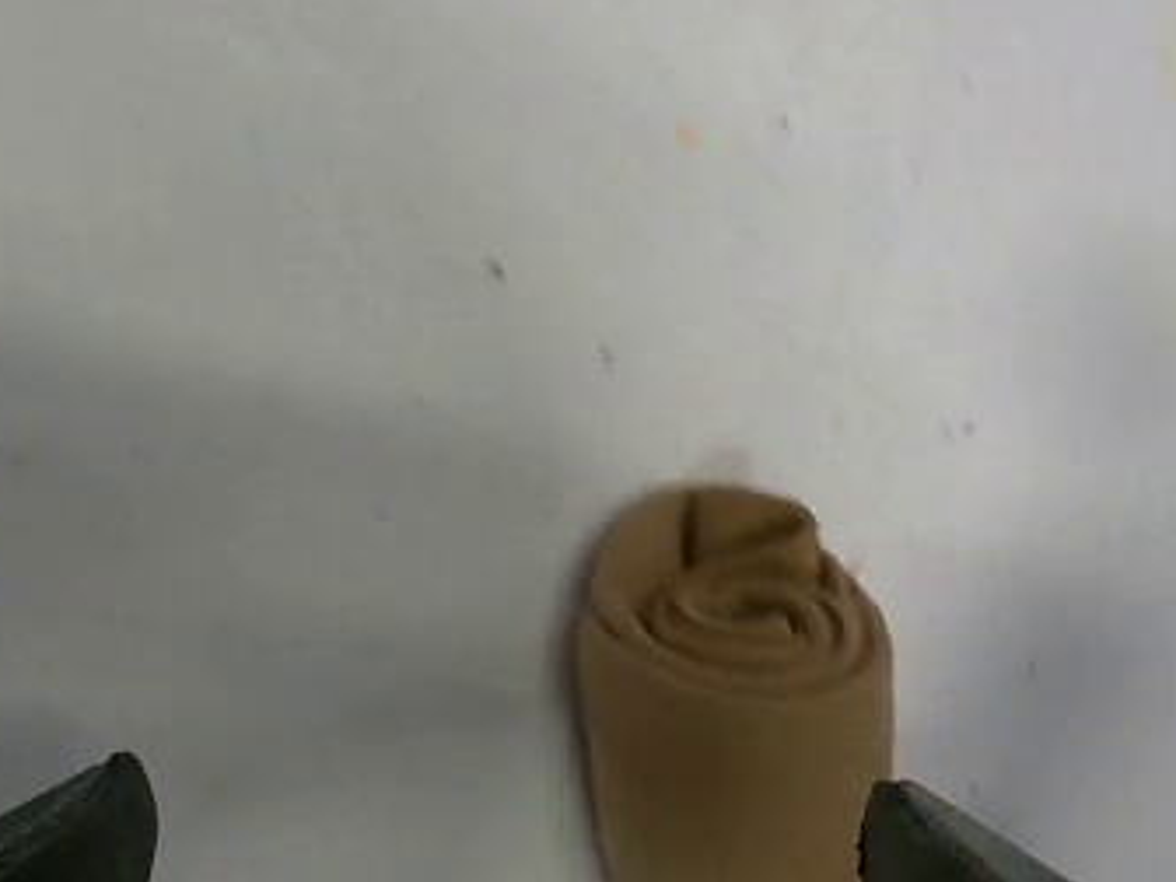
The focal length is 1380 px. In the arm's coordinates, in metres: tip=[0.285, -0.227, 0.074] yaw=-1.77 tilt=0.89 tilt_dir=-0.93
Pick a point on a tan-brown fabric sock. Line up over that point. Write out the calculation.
Tan-brown fabric sock: at (729, 642)
Spot straight below the gripper: (237, 673)
Error right in the picture ≈ 0.070 m
Error up in the picture ≈ 0.000 m
Picture right, in the arm's axes = (cos(yaw), sin(yaw)) = (cos(-1.77), sin(-1.77)) = (-0.198, -0.980)
Picture up, in the arm's axes = (-sin(yaw), cos(yaw)) = (0.980, -0.198)
Move = error right × picture right + error up × picture up = 0.070 × (-0.198, -0.980) + 0.000 × (0.980, -0.198) = (-0.014, -0.069) m
Goal = tip + move = (0.285, -0.227) + (-0.014, -0.069) = (0.271, -0.296) m
Length of the move = √((-0.014)² + (-0.069)²) = 0.070 m
Lined up already (within 0.02 m)? 0.070 ≥ 0.02, so no
